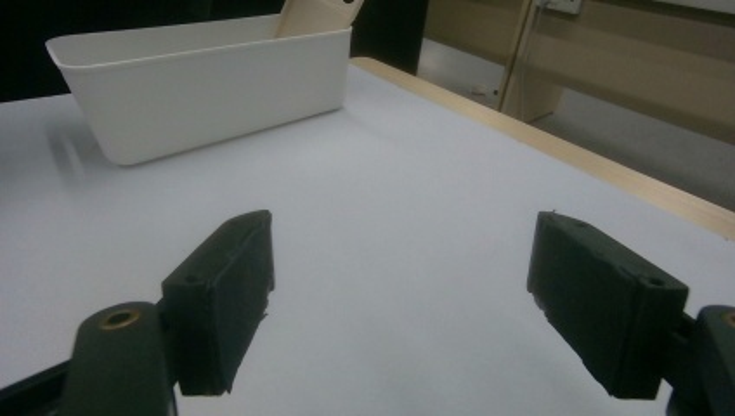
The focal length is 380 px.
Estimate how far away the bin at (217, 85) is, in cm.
35.6
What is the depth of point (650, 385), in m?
0.071
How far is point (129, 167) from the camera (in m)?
0.344
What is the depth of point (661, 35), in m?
1.314
